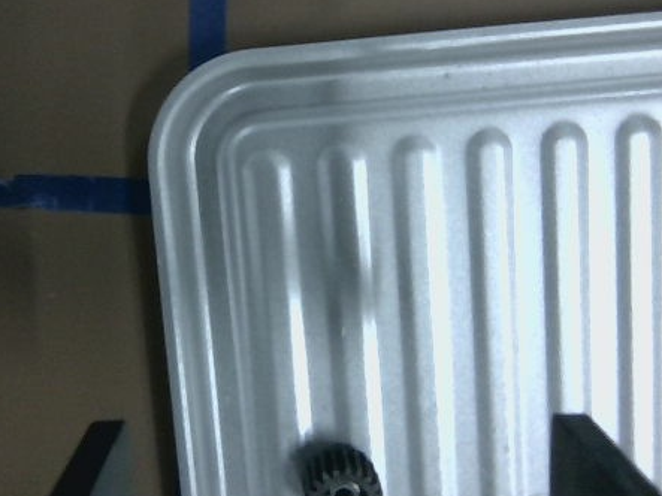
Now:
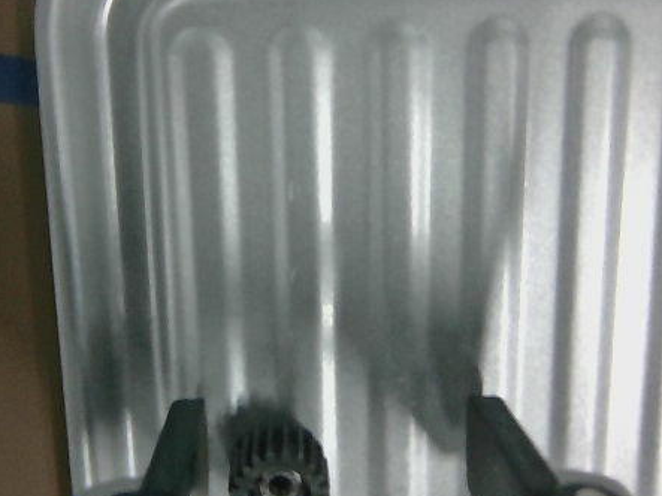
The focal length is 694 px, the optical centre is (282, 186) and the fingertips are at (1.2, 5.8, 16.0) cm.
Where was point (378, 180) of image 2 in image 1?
[405, 253]
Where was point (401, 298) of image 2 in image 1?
[428, 343]
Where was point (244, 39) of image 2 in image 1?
[298, 156]
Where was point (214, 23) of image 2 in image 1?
[276, 145]
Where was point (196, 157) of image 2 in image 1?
[266, 245]
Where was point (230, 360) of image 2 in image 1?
[298, 402]
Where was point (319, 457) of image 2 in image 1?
[372, 472]
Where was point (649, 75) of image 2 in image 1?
[602, 163]
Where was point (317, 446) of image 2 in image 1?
[370, 463]
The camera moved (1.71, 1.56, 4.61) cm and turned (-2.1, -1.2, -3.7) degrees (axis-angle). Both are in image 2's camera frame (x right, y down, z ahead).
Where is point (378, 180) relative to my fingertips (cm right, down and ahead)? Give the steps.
Match in image 1: (405, 253)
Lens distortion: small
Corrected for the turn = (405, 253) rotated by (2.1, 1.2, 3.7) degrees = (416, 236)
Disparity in y = 236 - 180 = 56 px
Pixels from centre = 236 - 186 = 50 px
Depth = (focal length * move down - pixels from centre * move ahead) / disparity = (694 * 1.56 - 50 * 4.61) / 56 = (1082.64 - 230.5) / 56 = 852.14 / 56 = 15.2 cm
Right of the camera = (x - centre x) * depth / focal length = (378 - 282) * 15.2 / 694 = 2.1 cm
Down from the camera = (y - centre y) * depth / focal length = (180 - 186) * 15.2 / 694 = -0.1 cm
From the fingertips = (right, down, depth) - fingertips = (2.1, -0.1, 15.2) - (1.2, 5.8, 16.0) = (0.9, -5.9, -0.8) cm
Is that point where the fingertips would close? no
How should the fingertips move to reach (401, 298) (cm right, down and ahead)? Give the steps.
Match in image 1: (428, 343)
Lens distortion: small
Corrected for the turn = (428, 343) rotated by (2.1, 1.2, 3.7) degrees = (432, 327)
Disparity in x = 432 - 401 = 31 px
Pixels from centre = 432 - 282 = 150 px
Depth = (focal length * move right - pixels from centre * move ahead) / disparity = (694 * 1.71 - 150 * 4.61) / 31 = (1186.74 - 691.5) / 31 = 495.24 / 31 = 16.0 cm
Right of the camera = (x - centre x) * depth / focal length = (401 - 282) * 16.0 / 694 = 2.7 cm
Down from the camera = (y - centre y) * depth / focal length = (298 - 186) * 16.0 / 694 = 2.6 cm
From the fingertips = (right, down, depth) - fingertips = (2.7, 2.6, 16.0) - (1.2, 5.8, 16.0) = (1.5, -3.2, 0.0) cm
Is that point where the fingertips would close? no
